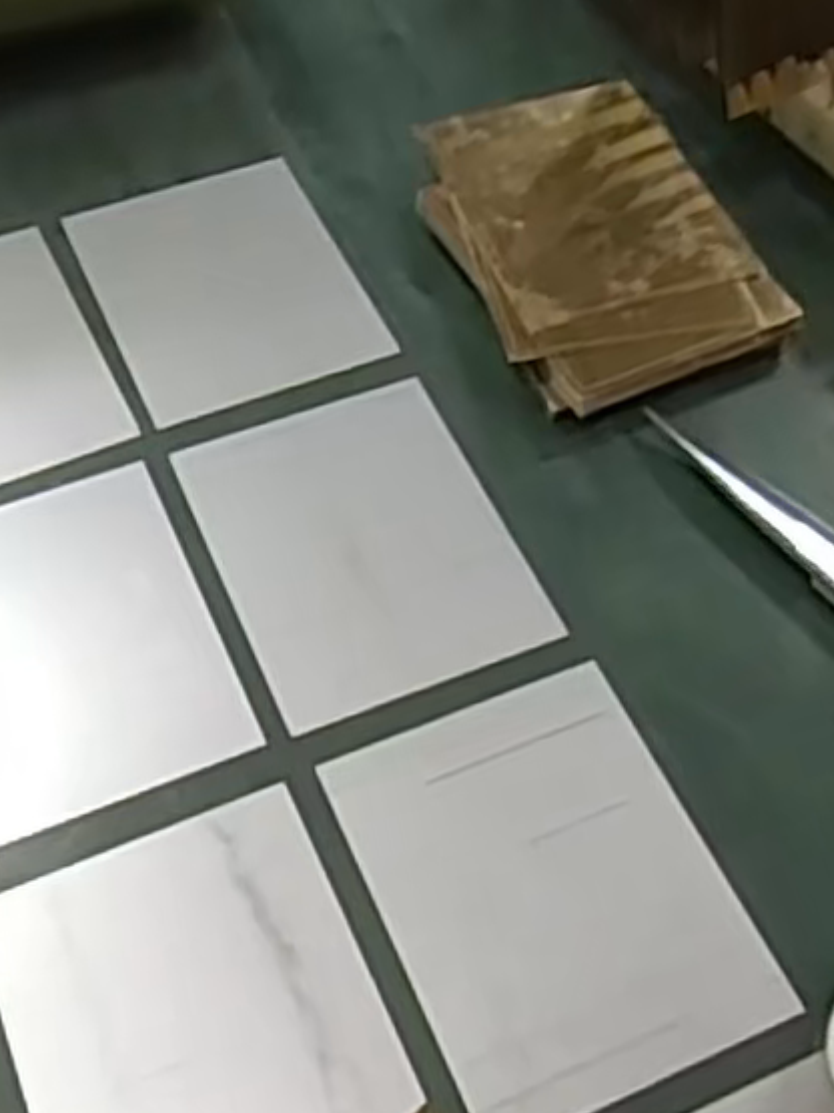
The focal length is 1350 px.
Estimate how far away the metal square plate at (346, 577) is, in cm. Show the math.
Edges: (310, 408), (433, 685)
Real span ~ 8.5 cm
Span in the image = sqrt((433 - 310)**2 + (685 - 408)**2) = 303 px
Depth = focal length * real span / span in the image = 1350 * 8.5 / 303 = 37.9 cm
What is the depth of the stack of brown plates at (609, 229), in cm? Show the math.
Edges: (516, 101), (682, 380)
Real span ~ 10.6 cm
Span in the image = sqrt((682 - 516)**2 + (380 - 101)**2) = 325 px
Depth = focal length * real span / span in the image = 1350 * 10.6 / 325 = 44.0 cm
